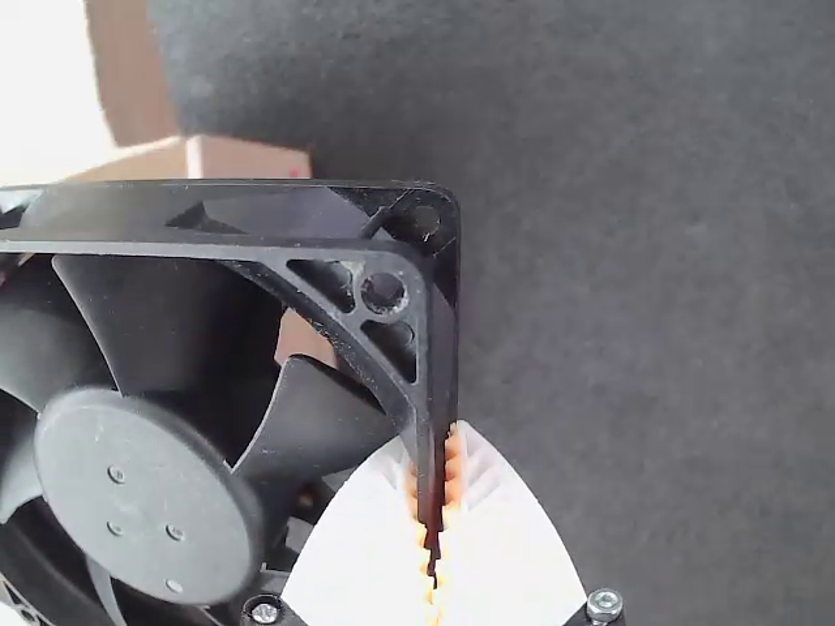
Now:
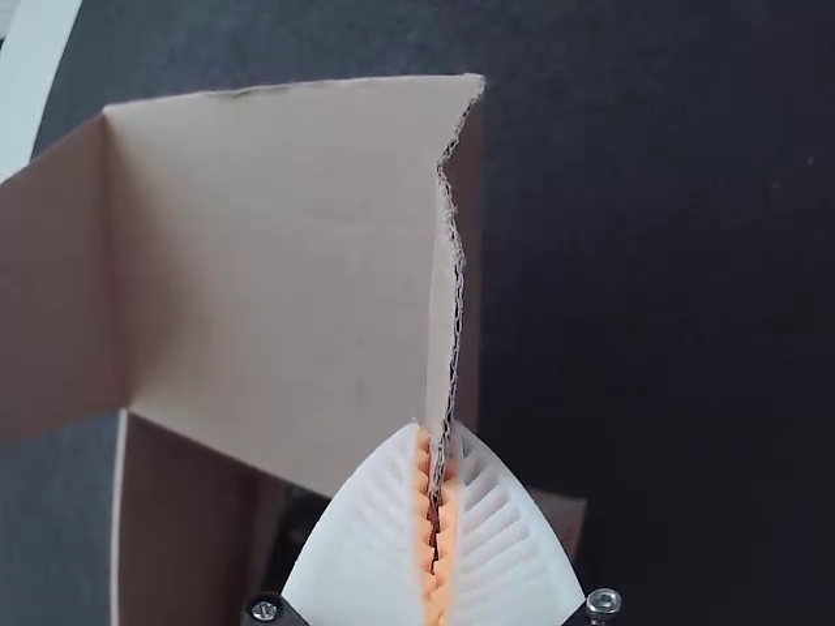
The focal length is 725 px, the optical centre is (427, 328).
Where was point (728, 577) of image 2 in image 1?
[454, 165]
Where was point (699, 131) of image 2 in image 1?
out of view
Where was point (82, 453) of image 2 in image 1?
out of view
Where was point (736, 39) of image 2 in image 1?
out of view
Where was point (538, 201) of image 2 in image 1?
out of view
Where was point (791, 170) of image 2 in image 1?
out of view
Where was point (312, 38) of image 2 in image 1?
out of view
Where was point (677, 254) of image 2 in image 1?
out of view
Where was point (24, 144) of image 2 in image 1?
out of view
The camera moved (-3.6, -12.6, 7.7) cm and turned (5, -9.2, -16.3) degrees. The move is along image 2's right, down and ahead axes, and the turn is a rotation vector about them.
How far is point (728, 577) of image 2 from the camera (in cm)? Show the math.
In image 1: (454, 165)
Lens distortion: too large to triangulate
Depth ≈ 23.4 cm
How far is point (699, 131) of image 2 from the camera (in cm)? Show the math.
In image 1: out of view, so can't triangulate
Depth ≈ 25.8 cm
